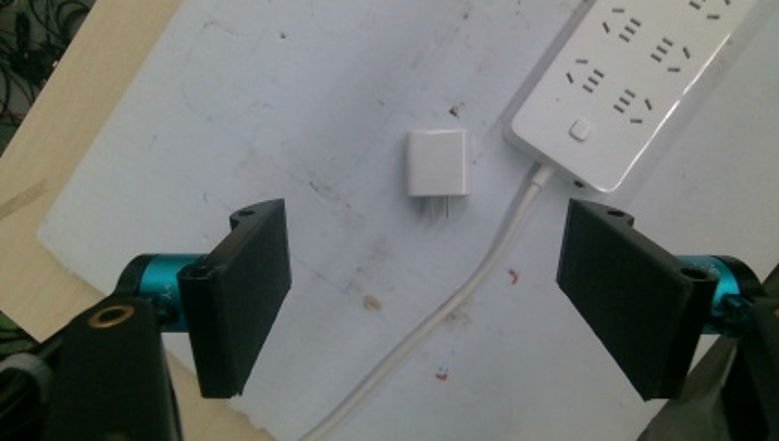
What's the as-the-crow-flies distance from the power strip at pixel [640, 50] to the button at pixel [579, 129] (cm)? 7.0
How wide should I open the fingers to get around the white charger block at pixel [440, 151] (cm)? 4.6
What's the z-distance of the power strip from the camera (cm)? 27.4
